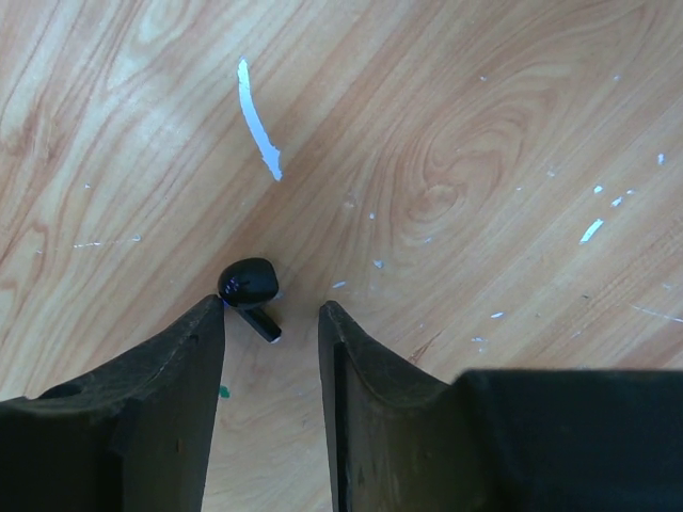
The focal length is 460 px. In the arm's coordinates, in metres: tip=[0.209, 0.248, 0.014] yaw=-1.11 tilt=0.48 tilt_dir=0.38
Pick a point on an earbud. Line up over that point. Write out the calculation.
Earbud: pixel (247, 285)
Spot straight below the gripper: (269, 308)
Gap right in the picture ≈ -0.007 m
Gap up in the picture ≈ 0.011 m
Picture right, in the arm's axes = (cos(yaw), sin(yaw)) = (cos(-1.11), sin(-1.11)) = (0.445, -0.896)
Picture up, in the arm's axes = (-sin(yaw), cos(yaw)) = (0.896, 0.445)
Move = gap right × picture right + gap up × picture up = -0.007 × (0.445, -0.896) + 0.011 × (0.896, 0.445) = (0.007, 0.011) m
Goal = tip + move = (0.209, 0.248) + (0.007, 0.011) = (0.216, 0.259) m
Length of the move = √(0.007² + 0.011²) = 0.013 m
Lined up already (within 0.02 m)? 0.013 < 0.02, so yes
